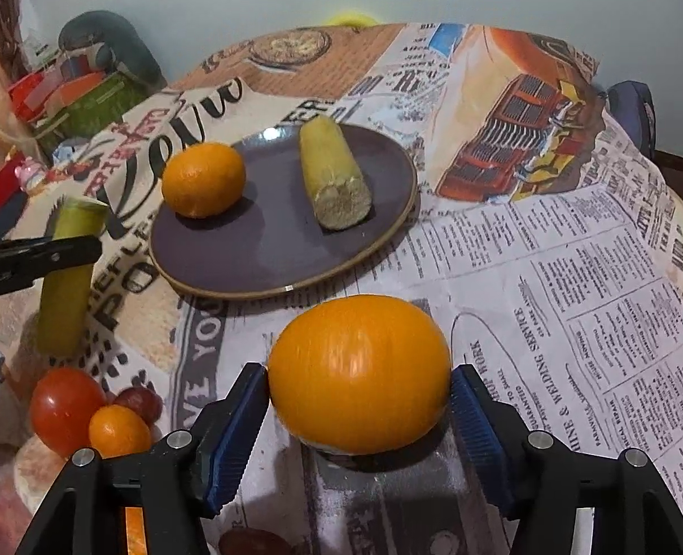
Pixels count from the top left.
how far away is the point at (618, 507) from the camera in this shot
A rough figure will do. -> Approx. 0.05 metres
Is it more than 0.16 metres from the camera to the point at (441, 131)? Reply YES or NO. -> YES
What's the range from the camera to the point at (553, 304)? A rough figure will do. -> Approx. 0.16 metres
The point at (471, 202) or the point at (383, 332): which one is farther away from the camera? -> The point at (471, 202)
